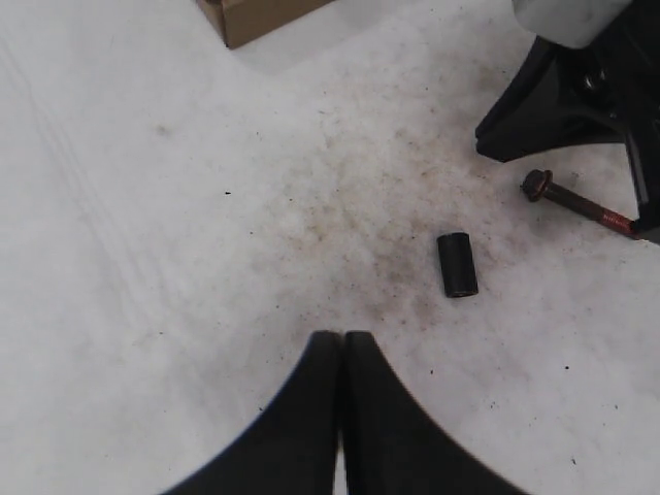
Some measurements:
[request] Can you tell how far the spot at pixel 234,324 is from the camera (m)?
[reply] roughly 0.273 meters
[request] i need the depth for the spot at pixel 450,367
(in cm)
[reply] roughly 27.5 centimeters
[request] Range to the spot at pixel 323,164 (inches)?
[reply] roughly 11.9 inches
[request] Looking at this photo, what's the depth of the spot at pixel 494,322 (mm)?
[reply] roughly 284 millimeters
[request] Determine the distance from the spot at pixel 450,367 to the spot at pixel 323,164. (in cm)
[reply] roughly 13.5 centimeters
